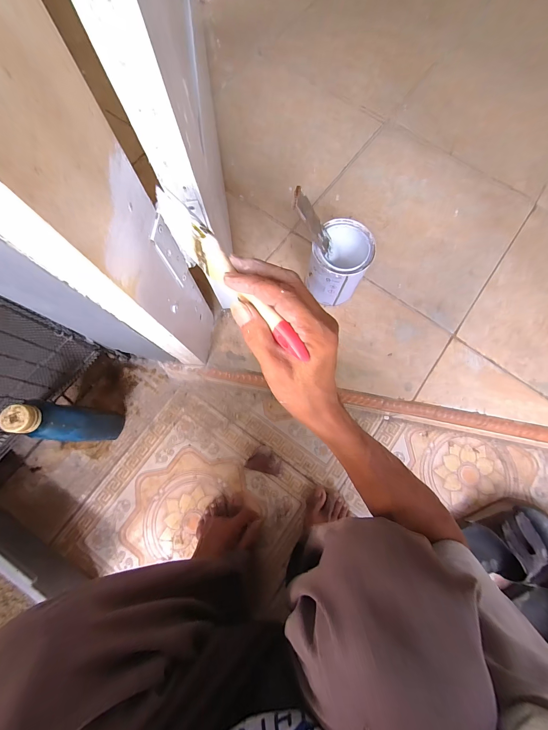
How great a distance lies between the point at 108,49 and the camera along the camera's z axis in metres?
0.175

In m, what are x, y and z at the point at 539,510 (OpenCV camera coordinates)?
(0.503, 0.275, 0.535)

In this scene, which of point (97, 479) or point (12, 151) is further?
point (97, 479)

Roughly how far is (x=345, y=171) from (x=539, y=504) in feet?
2.712

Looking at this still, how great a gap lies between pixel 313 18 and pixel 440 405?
3.758ft

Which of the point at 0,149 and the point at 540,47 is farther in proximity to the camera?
the point at 540,47

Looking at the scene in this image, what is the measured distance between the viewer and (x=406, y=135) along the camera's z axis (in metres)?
0.704

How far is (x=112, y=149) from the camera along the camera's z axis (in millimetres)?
214

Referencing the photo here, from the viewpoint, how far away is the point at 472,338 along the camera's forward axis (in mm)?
564

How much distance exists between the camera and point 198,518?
0.562 metres

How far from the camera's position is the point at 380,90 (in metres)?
0.745

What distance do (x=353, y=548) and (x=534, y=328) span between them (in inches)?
25.22

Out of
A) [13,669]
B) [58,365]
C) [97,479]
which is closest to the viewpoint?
[13,669]

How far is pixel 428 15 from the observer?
0.855 m

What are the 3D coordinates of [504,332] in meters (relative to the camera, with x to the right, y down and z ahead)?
(0.465, -0.065, 0.570)

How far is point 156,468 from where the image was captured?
0.582 metres

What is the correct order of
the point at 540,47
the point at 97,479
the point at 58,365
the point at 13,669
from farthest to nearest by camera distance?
1. the point at 540,47
2. the point at 97,479
3. the point at 58,365
4. the point at 13,669

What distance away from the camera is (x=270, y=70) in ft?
2.450

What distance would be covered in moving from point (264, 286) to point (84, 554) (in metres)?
0.652

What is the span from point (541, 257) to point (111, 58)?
2.785 ft

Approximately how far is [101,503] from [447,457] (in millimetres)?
709

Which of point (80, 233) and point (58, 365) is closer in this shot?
point (80, 233)

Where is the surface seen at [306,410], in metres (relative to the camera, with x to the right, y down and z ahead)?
(0.028, 0.039, 0.238)
